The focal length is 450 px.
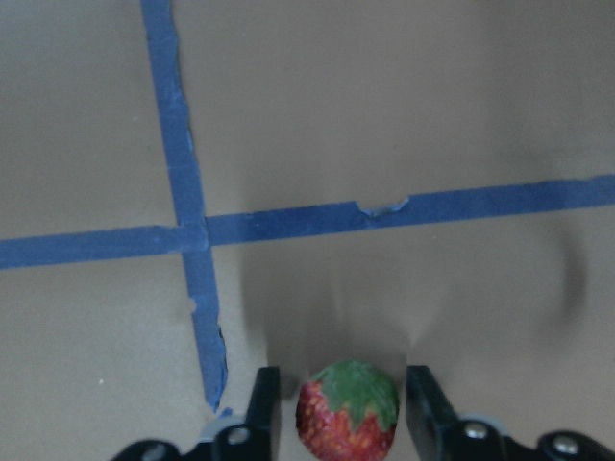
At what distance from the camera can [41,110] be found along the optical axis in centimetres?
13.9

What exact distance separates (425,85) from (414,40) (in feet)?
0.04

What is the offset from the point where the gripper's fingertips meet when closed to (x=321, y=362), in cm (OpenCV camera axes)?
(-0.8, -1.3, -0.7)

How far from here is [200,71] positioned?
13.6cm

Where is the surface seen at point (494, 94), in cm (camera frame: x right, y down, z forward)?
(5.7, -4.2, 13.6)

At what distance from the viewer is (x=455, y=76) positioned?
0.14 meters

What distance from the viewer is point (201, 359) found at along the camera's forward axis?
15.4cm

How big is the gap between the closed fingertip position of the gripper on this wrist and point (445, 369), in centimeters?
3.7

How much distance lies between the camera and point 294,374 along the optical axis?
155 millimetres

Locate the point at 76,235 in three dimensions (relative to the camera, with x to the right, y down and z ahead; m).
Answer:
(-0.076, 0.001, 0.147)

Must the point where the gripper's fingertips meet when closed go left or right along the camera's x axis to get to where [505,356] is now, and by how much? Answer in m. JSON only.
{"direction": "right", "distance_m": 0.055}

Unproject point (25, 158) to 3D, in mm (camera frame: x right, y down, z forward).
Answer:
(-91, -23, 142)

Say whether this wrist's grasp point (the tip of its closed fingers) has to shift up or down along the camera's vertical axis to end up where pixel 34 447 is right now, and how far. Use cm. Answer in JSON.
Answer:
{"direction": "down", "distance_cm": 2.1}

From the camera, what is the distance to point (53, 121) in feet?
0.46

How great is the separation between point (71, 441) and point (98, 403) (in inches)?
0.75

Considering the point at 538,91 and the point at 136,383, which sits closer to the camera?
the point at 538,91

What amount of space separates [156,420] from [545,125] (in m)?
0.16

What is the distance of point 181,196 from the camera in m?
0.14

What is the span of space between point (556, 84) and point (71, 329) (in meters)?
0.18

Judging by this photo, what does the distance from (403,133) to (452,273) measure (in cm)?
4.8

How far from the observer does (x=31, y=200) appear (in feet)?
0.47

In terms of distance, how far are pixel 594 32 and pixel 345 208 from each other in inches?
3.57

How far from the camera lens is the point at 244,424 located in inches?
4.62
